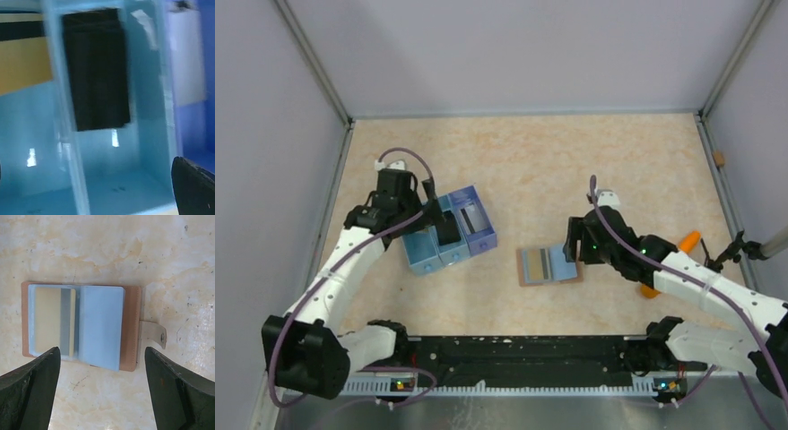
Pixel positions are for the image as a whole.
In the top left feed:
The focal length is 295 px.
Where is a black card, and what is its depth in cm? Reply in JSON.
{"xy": [98, 72], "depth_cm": 25.5}
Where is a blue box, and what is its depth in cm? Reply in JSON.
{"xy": [105, 188], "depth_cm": 26.3}
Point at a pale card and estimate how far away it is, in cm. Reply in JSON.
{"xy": [188, 58], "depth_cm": 28.2}
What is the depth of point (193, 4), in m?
0.27
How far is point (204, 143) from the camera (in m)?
0.30
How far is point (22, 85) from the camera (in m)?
0.22
